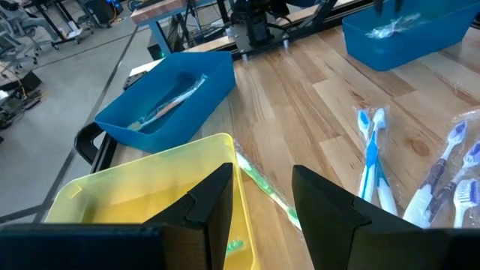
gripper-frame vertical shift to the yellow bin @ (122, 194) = 15.4 centimeters down.
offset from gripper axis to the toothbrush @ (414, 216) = 16.0 centimeters to the right, 9.9 centimeters down.
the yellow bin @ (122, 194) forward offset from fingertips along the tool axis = 22.1 centimeters.
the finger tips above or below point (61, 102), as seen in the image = Below.
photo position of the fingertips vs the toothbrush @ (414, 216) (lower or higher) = Higher.
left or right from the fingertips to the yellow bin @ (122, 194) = Left.
